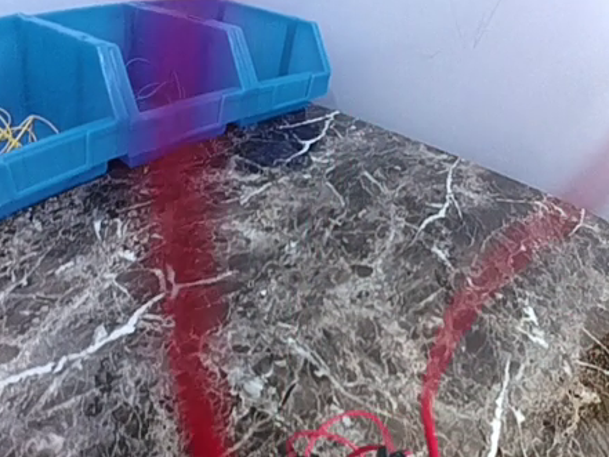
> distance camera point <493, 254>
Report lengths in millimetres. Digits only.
391
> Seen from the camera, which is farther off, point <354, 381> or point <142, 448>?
point <354, 381>
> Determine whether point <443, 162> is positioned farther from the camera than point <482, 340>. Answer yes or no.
Yes.
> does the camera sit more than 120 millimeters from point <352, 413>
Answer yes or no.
Yes.
